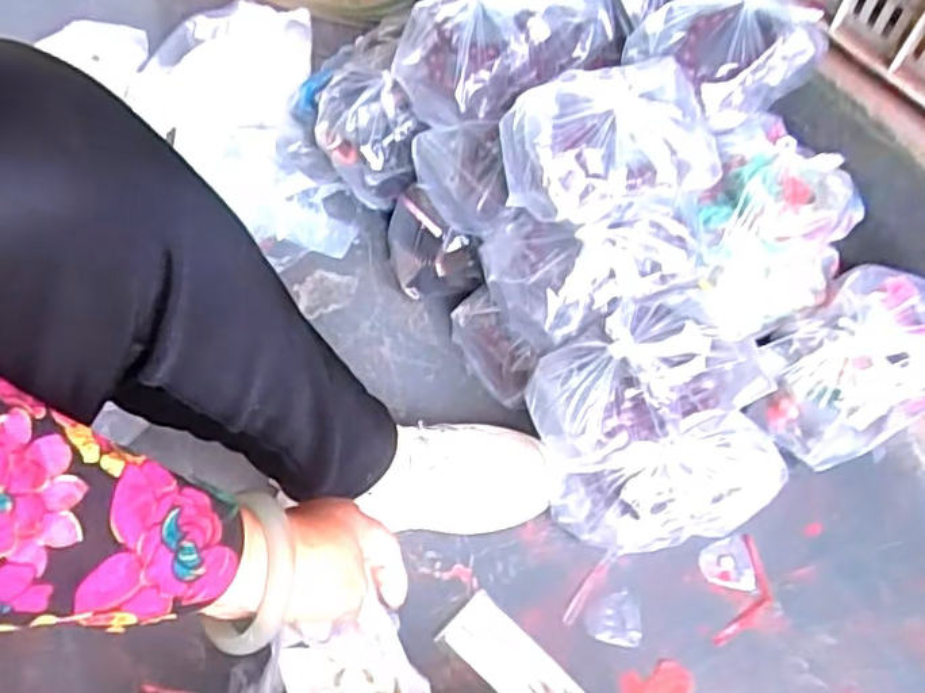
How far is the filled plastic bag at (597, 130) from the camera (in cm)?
62.2
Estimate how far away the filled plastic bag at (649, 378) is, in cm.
62.1
